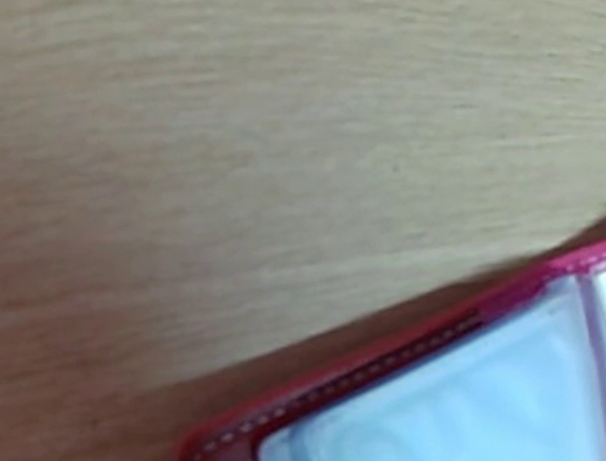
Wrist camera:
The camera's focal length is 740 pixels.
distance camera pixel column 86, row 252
0.104 m
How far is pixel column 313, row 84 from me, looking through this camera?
0.117 m
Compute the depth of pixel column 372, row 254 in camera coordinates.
0.122 m
